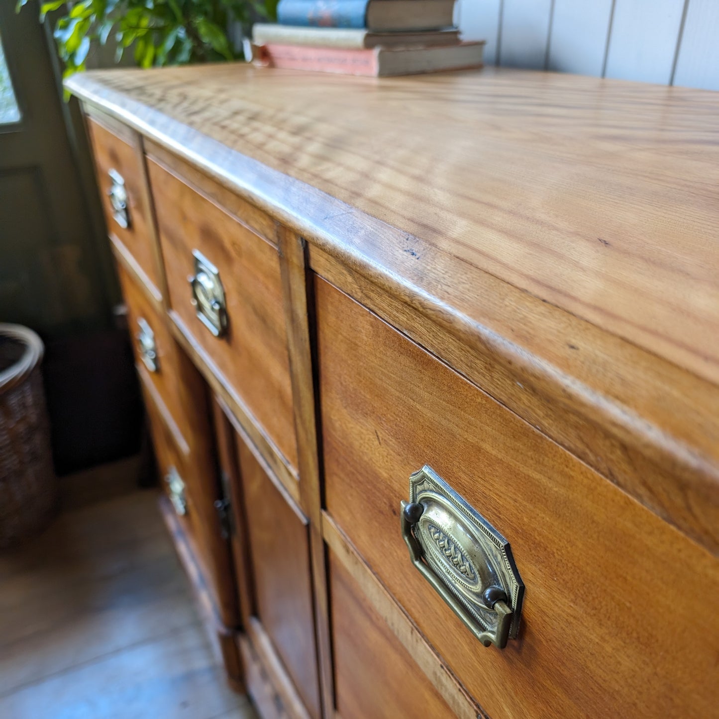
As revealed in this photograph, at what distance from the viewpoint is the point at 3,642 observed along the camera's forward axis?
118 cm

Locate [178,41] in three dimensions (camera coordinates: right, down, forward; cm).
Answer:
(-32, -57, 113)

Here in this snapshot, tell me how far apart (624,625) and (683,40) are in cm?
62

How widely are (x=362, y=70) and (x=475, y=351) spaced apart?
2.05ft

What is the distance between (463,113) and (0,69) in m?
1.21

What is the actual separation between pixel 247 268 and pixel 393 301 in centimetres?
24

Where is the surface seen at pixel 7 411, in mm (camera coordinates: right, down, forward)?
(-693, 103, 1239)

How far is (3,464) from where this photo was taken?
1.29 metres

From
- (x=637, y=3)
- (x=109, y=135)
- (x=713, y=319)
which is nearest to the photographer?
(x=713, y=319)

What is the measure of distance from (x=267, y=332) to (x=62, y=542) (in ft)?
3.74

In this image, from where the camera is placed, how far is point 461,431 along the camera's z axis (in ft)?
0.97

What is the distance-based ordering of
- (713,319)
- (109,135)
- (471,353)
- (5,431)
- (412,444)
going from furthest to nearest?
(5,431), (109,135), (412,444), (471,353), (713,319)

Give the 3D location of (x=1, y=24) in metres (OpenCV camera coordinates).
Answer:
(-0.73, -0.68, 1.28)

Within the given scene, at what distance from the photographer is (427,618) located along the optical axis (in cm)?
39

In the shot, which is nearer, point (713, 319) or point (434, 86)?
point (713, 319)

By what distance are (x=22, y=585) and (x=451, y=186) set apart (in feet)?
4.33

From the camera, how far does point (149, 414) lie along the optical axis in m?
1.30

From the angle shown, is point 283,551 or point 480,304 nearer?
point 480,304

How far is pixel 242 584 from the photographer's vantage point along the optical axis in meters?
0.93

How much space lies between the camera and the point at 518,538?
0.28m

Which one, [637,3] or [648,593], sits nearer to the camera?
[648,593]

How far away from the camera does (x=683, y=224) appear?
0.95 ft

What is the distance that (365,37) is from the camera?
2.42 ft
